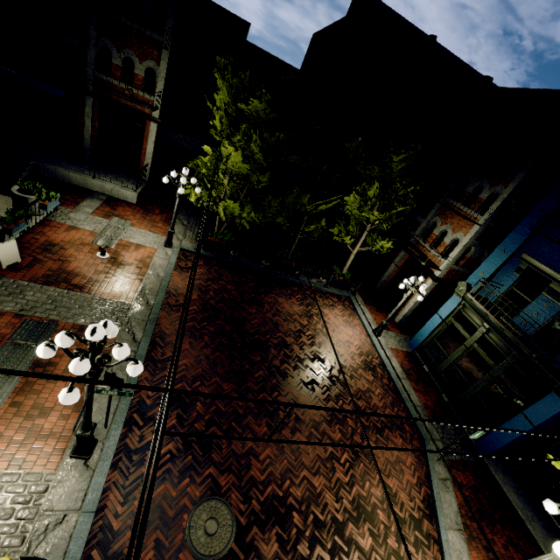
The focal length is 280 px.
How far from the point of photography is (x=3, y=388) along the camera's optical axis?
5.65 metres

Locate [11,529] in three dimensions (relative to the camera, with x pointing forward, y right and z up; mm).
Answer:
(4641, -4445, -4140)

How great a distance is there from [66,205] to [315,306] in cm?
1224

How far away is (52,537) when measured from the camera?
475 centimetres

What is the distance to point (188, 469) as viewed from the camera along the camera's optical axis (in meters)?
6.44

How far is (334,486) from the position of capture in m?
7.46

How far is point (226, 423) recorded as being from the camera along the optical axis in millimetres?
7641

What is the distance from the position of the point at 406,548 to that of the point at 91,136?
19.3 m

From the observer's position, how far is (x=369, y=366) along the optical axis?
12.1 meters

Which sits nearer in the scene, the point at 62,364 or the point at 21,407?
the point at 21,407

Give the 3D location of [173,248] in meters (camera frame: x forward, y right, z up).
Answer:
(12.97, -4.92, 1.48)

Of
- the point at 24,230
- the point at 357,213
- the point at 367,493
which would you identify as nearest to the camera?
the point at 367,493

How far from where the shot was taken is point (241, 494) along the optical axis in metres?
6.46

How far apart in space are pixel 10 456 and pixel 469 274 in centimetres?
1824

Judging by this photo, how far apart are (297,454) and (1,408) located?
6946 millimetres

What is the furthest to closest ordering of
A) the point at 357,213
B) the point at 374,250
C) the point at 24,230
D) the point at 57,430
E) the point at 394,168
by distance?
the point at 374,250 → the point at 357,213 → the point at 394,168 → the point at 24,230 → the point at 57,430

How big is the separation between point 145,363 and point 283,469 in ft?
15.6

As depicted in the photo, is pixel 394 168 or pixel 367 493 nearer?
pixel 367 493

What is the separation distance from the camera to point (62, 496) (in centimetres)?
518

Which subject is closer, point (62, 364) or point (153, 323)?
point (62, 364)

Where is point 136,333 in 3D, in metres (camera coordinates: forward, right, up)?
(8.56, -4.37, -1.65)

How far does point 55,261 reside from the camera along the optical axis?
9570 millimetres

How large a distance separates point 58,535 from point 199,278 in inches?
340
